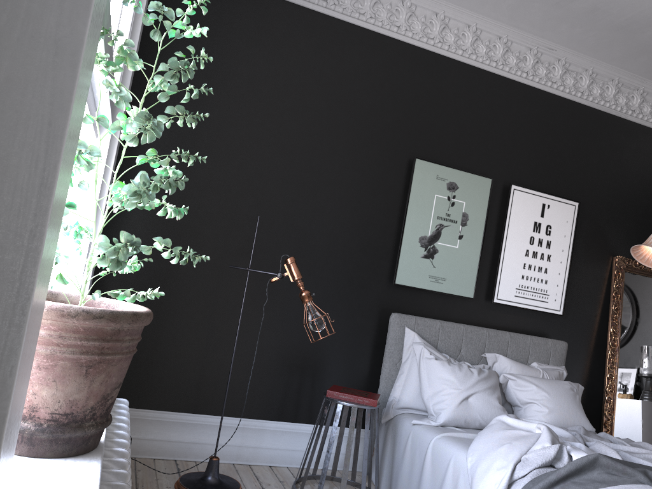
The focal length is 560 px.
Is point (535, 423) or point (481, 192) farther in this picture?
point (481, 192)

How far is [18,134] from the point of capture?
0.86m

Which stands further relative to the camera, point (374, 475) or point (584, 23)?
point (584, 23)

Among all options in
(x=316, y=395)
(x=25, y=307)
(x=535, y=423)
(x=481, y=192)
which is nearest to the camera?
(x=25, y=307)

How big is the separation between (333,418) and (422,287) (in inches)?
50.5

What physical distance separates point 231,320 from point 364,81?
2.18 meters

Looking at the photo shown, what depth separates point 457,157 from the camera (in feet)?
15.9

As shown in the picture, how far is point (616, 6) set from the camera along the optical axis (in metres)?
4.34

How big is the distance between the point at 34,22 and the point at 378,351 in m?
4.01

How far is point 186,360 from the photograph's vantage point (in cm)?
410

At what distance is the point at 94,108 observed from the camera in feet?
6.74

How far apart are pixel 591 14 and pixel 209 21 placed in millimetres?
3005

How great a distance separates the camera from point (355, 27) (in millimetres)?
4545

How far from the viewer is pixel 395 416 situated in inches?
165

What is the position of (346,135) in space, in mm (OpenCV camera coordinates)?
(160, -964, 4516)

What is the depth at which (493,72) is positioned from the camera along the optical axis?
16.4 feet

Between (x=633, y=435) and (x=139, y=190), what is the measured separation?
5.57 m

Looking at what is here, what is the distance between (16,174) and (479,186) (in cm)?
443

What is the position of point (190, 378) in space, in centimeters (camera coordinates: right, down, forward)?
(-99, 89, 411)

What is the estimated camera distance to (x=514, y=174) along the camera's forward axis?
5062mm

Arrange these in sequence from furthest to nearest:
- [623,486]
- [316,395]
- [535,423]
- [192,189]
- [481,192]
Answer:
[481,192] > [316,395] > [192,189] > [535,423] > [623,486]

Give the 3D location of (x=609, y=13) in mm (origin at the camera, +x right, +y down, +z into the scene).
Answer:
(2227, -1910, 4443)
